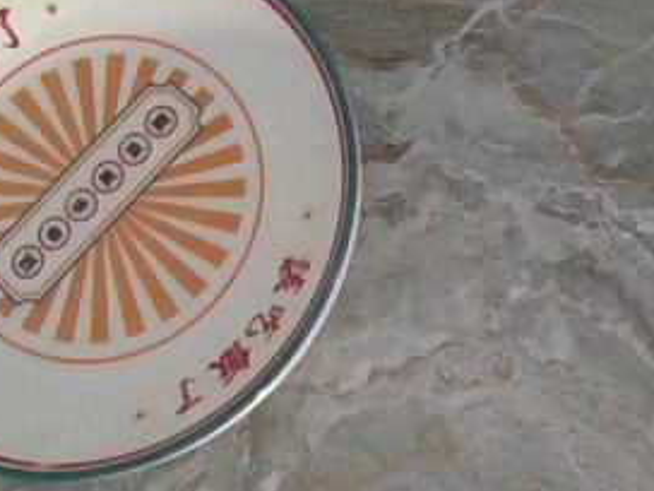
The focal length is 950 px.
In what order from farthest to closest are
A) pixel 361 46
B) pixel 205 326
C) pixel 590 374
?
pixel 361 46 > pixel 205 326 > pixel 590 374

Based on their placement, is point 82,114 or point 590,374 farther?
point 82,114

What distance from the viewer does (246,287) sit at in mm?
340

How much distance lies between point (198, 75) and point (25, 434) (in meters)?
0.143

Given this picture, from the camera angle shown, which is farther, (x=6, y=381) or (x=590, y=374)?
(x=6, y=381)

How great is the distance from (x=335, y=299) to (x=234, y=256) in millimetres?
39

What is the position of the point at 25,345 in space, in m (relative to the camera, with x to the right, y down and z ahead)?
(-0.107, 0.037, 0.358)

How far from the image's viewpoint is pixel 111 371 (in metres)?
0.344

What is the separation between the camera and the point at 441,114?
0.358 meters

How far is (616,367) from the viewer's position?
31.5cm

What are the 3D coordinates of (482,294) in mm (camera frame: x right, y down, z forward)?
(55, 17, 334)

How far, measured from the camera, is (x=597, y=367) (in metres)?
0.316

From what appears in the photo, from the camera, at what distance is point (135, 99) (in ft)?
1.233

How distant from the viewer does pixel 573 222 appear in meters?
0.333

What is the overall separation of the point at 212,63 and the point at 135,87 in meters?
0.031

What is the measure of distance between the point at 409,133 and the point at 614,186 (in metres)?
0.078

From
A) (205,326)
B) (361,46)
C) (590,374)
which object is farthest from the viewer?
(361,46)

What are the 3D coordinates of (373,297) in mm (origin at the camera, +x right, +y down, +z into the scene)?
(17, 19, 344)

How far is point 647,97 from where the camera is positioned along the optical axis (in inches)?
13.36

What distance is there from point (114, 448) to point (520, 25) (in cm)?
21.1

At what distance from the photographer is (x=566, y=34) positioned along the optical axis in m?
0.354

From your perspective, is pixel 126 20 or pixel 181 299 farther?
pixel 126 20
